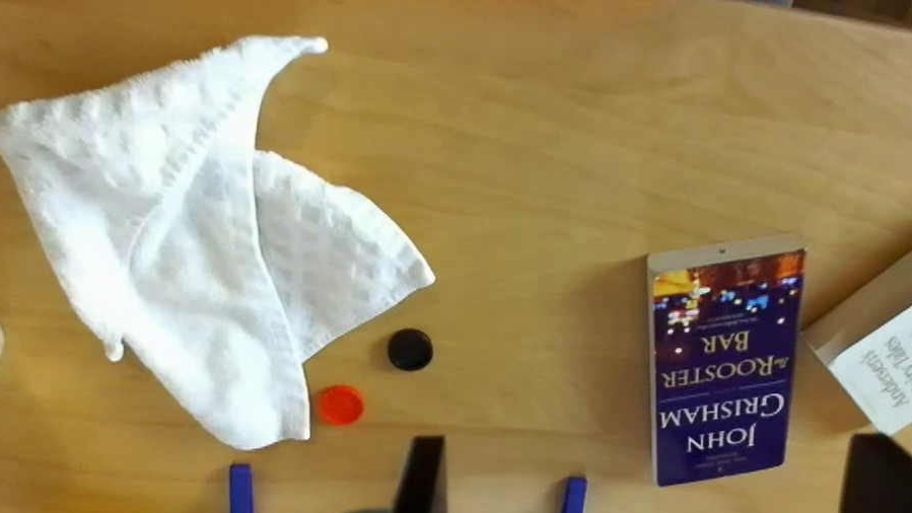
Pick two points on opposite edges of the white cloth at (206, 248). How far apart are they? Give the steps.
Actual size ~ 17.4 cm
Edge pixels: (74, 310), (341, 186)
Apparent size = sqrt((341 - 74)**2 + (310 - 186)**2) = 294 px
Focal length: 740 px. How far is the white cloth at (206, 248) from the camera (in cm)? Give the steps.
Depth = focal length * actual size / apparent size = 740 * 17.4 / 294 = 43.8 cm
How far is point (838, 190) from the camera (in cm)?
49.3
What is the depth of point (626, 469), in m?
0.613
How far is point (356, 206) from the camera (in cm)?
43.6
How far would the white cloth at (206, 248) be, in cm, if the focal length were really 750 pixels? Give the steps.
Depth = focal length * actual size / apparent size = 750 * 17.4 / 294 = 44.4 cm
